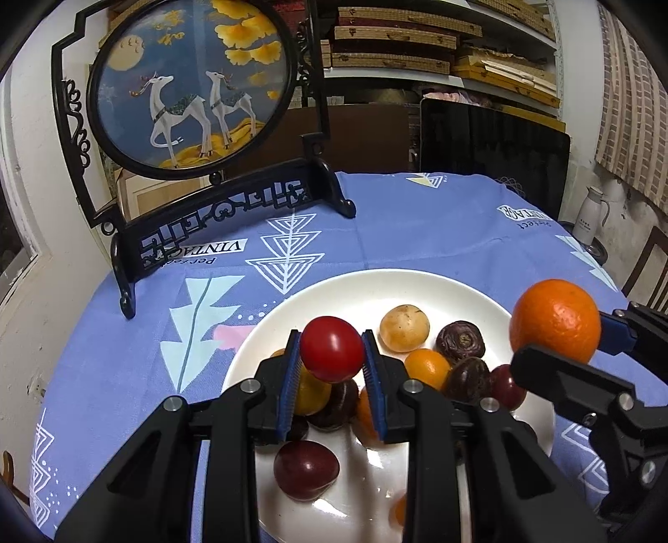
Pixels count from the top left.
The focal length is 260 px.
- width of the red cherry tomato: 1.1 in.
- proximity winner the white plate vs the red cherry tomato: The red cherry tomato.
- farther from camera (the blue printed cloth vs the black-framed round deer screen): The blue printed cloth.
